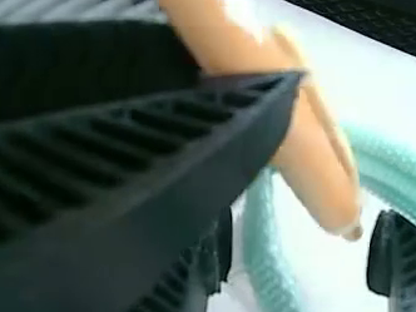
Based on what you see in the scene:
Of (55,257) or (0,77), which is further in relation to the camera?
(0,77)

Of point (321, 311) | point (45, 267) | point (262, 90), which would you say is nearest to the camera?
point (45, 267)

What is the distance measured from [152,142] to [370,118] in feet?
1.094

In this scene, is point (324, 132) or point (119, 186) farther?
point (324, 132)

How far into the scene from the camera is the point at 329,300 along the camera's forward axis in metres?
0.303

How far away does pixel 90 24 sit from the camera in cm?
10.8

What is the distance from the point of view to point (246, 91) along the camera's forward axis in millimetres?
94

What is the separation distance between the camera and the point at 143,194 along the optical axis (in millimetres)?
75

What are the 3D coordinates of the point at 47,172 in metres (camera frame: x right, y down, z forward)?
(-0.020, 0.002, 0.075)

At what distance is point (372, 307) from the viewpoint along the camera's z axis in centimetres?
30.1

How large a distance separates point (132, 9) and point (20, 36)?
0.86 inches

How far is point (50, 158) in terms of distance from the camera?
0.256ft

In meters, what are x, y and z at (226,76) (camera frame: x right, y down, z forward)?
(0.003, -0.014, 0.102)

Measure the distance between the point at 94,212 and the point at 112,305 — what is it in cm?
1.4

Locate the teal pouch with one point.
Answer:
(286,297)

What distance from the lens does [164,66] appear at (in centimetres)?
11.3

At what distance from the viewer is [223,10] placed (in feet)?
0.313

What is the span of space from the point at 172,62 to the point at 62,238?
2.15 inches
